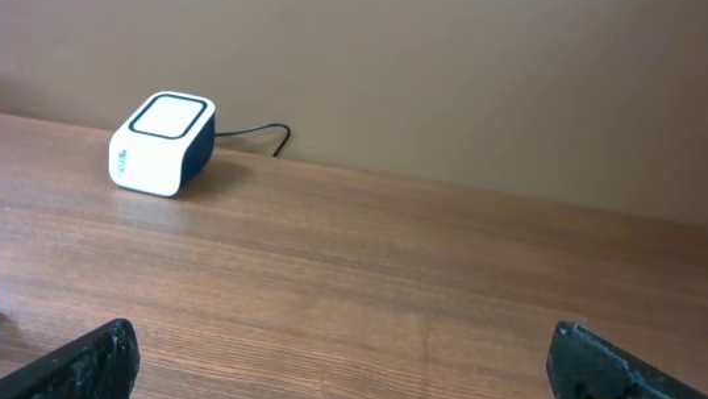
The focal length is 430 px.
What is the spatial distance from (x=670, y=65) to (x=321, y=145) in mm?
468

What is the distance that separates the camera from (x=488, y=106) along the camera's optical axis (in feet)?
1.91

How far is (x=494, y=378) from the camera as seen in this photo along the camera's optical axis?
328 millimetres

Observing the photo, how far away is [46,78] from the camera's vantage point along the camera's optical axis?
603 millimetres

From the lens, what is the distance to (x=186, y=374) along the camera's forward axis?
28.8 centimetres

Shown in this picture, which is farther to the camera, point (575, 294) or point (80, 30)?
point (80, 30)

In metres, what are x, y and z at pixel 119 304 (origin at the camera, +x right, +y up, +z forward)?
(-0.185, -0.083, 0.332)

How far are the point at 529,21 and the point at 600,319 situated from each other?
35.8 centimetres

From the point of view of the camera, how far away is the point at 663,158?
0.60 meters

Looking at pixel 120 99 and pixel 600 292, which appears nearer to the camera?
pixel 600 292

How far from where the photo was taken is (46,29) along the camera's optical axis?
57.1 centimetres

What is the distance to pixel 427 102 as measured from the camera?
58.6cm

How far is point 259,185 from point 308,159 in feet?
0.37

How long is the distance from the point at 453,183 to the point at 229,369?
1.438 ft

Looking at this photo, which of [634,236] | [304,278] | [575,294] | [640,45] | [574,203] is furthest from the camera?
[574,203]

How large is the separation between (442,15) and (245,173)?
0.33 meters

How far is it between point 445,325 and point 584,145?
382mm

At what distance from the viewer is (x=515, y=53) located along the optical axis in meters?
0.55

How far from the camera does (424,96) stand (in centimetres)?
58.3

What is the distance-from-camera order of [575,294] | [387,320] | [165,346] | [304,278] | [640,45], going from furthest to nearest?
[640,45] > [575,294] > [304,278] > [387,320] > [165,346]

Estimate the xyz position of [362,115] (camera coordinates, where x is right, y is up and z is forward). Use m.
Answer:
(0.012, 0.119, 0.600)

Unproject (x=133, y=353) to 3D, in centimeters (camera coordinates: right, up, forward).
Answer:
(-4.9, -3.4, 9.5)

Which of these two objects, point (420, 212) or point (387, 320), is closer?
point (387, 320)
